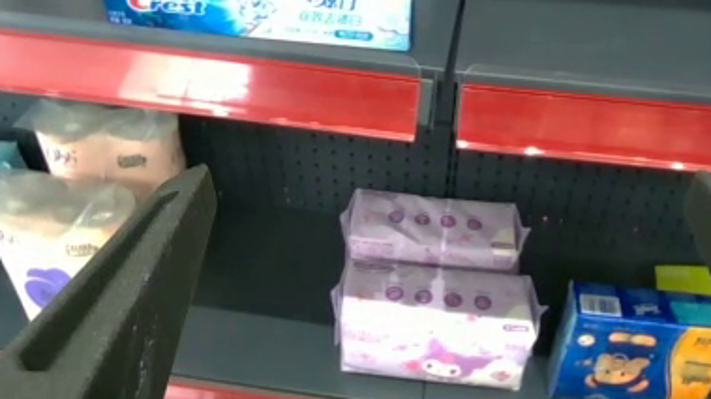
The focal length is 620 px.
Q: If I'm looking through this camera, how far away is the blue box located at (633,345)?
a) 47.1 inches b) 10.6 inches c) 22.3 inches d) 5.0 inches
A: c
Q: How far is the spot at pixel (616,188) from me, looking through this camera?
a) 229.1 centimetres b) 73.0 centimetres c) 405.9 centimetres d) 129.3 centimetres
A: b
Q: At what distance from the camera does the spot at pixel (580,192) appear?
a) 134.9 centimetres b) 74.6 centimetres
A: b
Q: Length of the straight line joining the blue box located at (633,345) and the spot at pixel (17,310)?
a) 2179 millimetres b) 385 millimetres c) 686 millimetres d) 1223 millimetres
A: c
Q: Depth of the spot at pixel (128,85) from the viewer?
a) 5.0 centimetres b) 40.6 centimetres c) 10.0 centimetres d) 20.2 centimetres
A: b
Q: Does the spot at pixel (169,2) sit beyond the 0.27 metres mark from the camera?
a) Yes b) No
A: a
